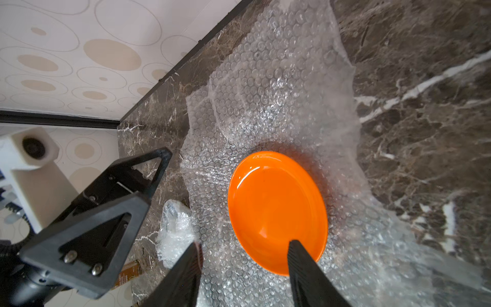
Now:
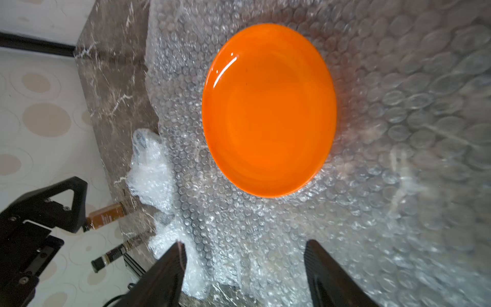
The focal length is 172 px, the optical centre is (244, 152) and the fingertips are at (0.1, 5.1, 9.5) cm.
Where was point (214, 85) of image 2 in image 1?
[239, 180]
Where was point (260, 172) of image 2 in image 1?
[272, 249]
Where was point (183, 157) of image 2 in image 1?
[208, 227]
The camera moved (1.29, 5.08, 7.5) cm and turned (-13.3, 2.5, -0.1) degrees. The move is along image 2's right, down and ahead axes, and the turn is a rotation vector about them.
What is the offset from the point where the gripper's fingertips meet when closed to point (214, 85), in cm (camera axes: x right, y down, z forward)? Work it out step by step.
In image 1: (239, 180)
Lens distortion: small, but non-square pixels can throw off triangulation
Depth ≈ 19.8 cm
Right of the camera ≈ -3.4 cm
Down from the camera ≈ -7.1 cm
Offset = (right, down, depth) − fingertips = (-3.4, -7.1, 19.8) − (0.1, 5.1, 9.5) = (-3.5, -12.2, 10.3) cm
Would the fingertips close on that exact spot? no
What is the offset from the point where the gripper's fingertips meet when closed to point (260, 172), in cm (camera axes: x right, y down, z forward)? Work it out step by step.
In image 1: (272, 249)
Lens distortion: small, but non-square pixels can throw off triangulation
Depth ≈ 19.2 cm
Right of the camera = (x − centre x) × depth / focal length = (260 − 244) × 19.2 / 172 = 1.8 cm
Down from the camera = (y − centre y) × depth / focal length = (172 − 152) × 19.2 / 172 = 2.2 cm
Offset = (right, down, depth) − fingertips = (1.8, 2.2, 19.2) − (0.1, 5.1, 9.5) = (1.7, -2.9, 9.7) cm
Would the fingertips close on that exact spot? no
